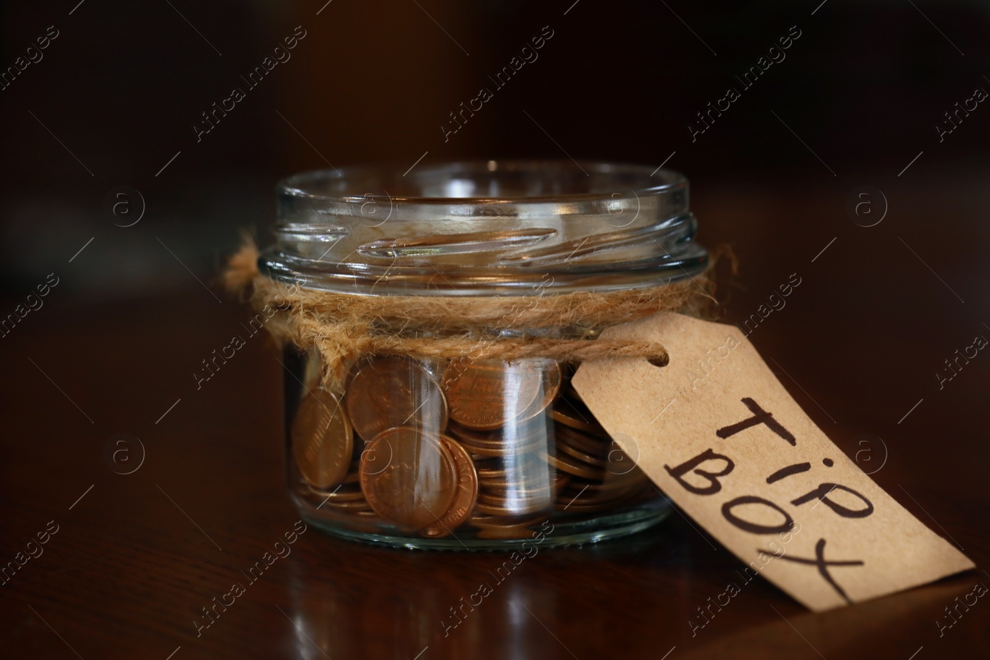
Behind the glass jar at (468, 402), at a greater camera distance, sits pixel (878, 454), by 59 millimeters.
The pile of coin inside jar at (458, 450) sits 283 millimeters from the camera.
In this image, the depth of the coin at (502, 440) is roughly 283 millimeters.
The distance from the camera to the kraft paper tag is 286 millimeters.
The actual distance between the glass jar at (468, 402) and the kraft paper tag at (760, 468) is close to 57 millimeters.
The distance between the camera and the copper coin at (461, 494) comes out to 283 millimeters.
